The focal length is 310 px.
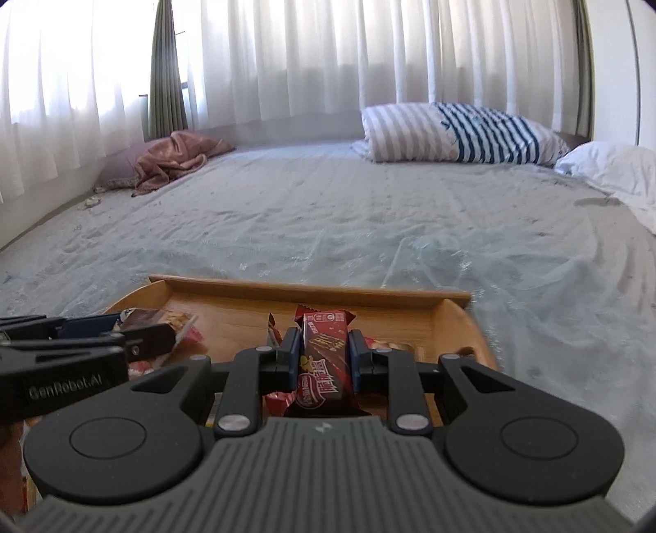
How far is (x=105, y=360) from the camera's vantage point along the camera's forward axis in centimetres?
9.3

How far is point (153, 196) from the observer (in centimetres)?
78.3

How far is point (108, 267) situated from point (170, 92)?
1.327 m

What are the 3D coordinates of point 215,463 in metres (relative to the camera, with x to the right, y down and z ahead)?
(-0.019, 0.036, 0.043)

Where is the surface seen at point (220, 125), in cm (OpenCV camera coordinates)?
(-57.5, -74.6, 149.1)

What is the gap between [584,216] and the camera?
0.519 m

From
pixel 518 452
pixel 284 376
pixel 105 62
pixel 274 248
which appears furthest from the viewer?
pixel 105 62

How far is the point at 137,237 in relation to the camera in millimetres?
528

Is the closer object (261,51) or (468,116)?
(468,116)

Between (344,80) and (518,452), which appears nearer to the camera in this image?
(518,452)

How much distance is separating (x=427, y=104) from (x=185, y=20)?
4.488 ft

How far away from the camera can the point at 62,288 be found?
0.365 meters

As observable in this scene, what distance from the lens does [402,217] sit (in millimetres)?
534

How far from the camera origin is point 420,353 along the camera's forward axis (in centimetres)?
23.9

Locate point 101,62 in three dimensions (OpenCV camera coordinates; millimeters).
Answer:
(-992, -882, 855)

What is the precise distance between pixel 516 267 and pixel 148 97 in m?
1.690

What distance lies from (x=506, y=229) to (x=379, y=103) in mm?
1116

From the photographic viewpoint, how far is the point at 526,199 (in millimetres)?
625

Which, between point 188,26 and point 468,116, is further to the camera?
point 188,26

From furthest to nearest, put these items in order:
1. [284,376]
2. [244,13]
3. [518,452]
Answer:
[244,13], [284,376], [518,452]

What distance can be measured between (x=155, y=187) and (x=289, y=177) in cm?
46.7

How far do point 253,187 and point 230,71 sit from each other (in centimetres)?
104.5

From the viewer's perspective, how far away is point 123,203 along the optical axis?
79.9 centimetres
